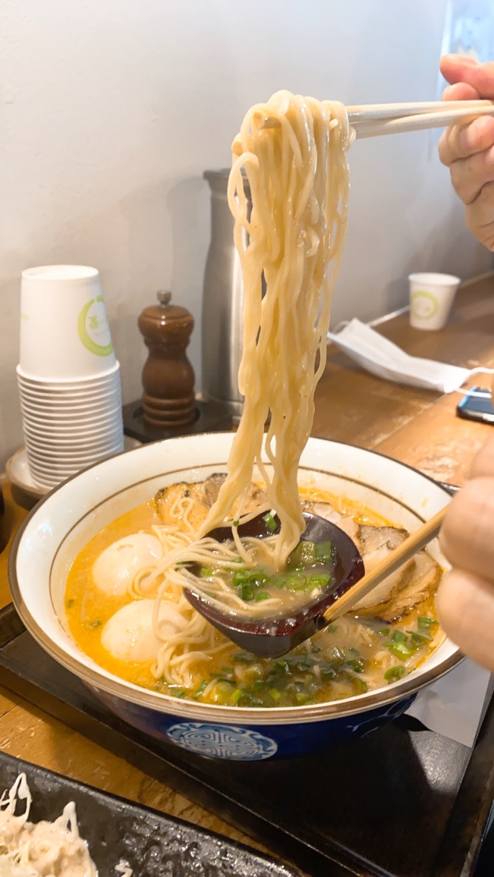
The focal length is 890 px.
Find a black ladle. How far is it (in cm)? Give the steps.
Position in the image: (300, 619)
Edge pixels: (228, 637), (352, 542)
Size in the image = sqrt((352 - 228)^2 + (637 - 542)^2) = 156 px
Actual size: about 7.0 cm
Depth = focal length * actual size / size in the image = 890 * 7.0 / 156 = 39.9 cm
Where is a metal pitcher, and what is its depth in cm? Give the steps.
Position in the image: (223, 303)
Edge pixels: (221, 171), (235, 415)
Size in the image = sqrt((235 - 221)^2 + (415 - 171)^2) = 244 px
Actual size: about 18.6 cm
Depth = focal length * actual size / size in the image = 890 * 18.6 / 244 = 67.8 cm
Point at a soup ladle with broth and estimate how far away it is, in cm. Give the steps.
Position in the image: (300, 583)
Edge pixels: (203, 615), (439, 529)
Size in the image = sqrt((439 - 203)^2 + (615 - 529)^2) = 251 px
Actual size: about 11.8 cm
Depth = focal length * actual size / size in the image = 890 * 11.8 / 251 = 41.8 cm
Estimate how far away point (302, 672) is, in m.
0.409
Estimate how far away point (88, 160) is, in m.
0.585
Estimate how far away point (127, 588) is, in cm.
46.6
